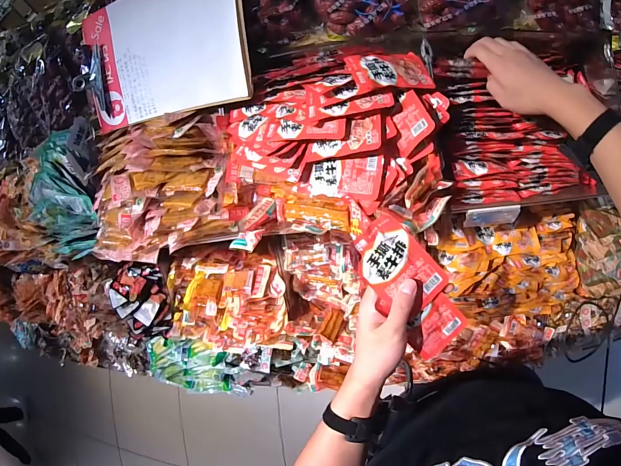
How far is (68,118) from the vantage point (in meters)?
0.540

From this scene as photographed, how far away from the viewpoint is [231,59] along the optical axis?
42.1cm

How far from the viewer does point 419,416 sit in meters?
0.385

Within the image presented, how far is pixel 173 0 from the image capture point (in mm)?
390

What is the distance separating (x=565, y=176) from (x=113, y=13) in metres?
0.745

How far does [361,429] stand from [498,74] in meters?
0.457

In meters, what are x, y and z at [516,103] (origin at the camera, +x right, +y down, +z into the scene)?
(0.244, -0.158, 0.347)

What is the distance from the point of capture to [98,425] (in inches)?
71.49

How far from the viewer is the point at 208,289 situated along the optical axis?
718mm

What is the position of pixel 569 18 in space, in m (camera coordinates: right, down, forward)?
(0.356, -0.312, 0.322)

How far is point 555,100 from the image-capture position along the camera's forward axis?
0.302 meters

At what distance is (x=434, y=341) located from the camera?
0.372m

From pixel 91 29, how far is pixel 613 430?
80.8 cm

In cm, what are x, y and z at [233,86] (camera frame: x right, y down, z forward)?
(-11.1, -19.7, 44.0)

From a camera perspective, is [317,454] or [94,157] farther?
[94,157]

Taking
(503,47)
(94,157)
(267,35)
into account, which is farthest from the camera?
(94,157)

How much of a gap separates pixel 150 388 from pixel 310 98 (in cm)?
191.8

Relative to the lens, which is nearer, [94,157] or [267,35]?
[267,35]

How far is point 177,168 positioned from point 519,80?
47.7cm

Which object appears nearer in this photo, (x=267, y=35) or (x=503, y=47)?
(x=503, y=47)

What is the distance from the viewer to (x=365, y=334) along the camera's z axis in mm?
353

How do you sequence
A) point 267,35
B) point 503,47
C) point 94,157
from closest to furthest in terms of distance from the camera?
point 503,47 < point 267,35 < point 94,157

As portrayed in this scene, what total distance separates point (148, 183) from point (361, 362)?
1.315 feet
